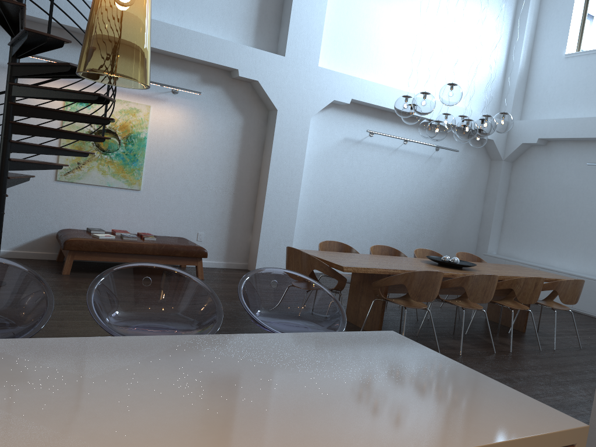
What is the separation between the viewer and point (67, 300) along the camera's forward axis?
511 centimetres

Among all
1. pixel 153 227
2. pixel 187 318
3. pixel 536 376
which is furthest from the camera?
pixel 153 227

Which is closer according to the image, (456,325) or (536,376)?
(536,376)

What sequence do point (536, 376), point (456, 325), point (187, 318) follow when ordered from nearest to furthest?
point (187, 318), point (536, 376), point (456, 325)

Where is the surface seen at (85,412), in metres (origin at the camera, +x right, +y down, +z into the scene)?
(-0.48, 0.43, 1.17)

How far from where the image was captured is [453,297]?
8.43m

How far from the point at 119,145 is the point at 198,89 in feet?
4.65

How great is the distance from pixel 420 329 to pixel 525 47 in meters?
7.40

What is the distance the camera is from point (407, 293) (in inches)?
232

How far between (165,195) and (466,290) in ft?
14.6

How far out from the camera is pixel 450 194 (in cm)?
1032

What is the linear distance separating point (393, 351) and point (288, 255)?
323 cm

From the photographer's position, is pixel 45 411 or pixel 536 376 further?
pixel 536 376

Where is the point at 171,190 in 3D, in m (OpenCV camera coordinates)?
(-1.85, -0.49, 7.56)

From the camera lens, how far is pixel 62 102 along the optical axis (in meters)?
6.71

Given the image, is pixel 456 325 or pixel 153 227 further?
pixel 153 227

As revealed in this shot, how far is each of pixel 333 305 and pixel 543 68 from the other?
381 inches

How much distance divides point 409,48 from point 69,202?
6.33 metres

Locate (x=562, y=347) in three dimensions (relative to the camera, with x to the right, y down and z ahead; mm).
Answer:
(3116, 1464, 6081)

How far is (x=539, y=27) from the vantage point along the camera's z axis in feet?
34.0

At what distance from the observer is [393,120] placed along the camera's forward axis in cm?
938

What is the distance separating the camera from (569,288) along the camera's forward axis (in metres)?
5.96

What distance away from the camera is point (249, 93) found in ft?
26.1
